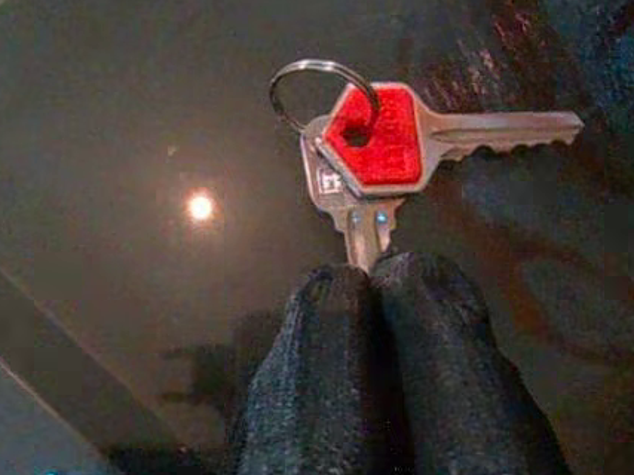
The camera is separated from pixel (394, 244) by 124 mm.
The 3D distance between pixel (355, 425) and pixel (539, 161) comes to 96 mm.
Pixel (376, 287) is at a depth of 90 mm.
